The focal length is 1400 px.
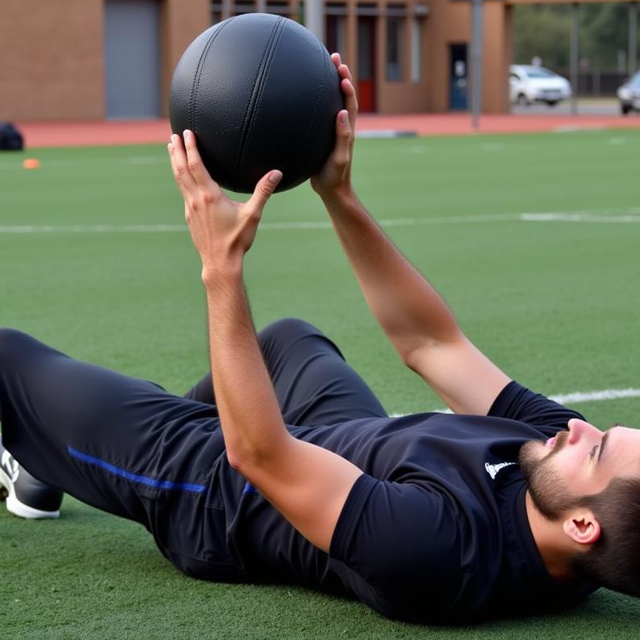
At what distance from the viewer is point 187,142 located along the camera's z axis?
325cm

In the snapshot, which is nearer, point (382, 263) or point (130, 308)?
point (382, 263)

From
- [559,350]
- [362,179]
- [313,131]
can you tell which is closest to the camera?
[313,131]

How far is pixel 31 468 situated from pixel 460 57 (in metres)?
49.5

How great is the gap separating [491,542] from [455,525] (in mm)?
132

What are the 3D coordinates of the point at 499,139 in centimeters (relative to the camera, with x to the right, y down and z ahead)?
(408, -412, 3188)

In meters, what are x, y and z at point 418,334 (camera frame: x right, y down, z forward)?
(0.29, 0.04, 4.14)

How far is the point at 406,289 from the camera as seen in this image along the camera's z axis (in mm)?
4075

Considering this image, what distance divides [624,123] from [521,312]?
113 ft

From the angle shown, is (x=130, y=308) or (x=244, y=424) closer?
(x=244, y=424)

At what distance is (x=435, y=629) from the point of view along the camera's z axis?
11.5 feet

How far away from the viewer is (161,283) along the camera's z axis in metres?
9.58

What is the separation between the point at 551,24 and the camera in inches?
3137

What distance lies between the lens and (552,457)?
3.33 meters

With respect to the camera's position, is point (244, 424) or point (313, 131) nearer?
point (244, 424)

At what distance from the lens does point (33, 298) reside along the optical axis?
8.85 m

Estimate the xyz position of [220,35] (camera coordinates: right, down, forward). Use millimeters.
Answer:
(-270, -769, 3789)

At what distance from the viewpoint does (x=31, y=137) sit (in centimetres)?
3184

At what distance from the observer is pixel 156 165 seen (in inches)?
904

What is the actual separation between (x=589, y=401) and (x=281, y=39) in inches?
111

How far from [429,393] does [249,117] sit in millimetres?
2924

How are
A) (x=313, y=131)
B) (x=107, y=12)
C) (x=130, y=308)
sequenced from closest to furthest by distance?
(x=313, y=131) → (x=130, y=308) → (x=107, y=12)

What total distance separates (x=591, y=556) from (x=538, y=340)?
4.18m
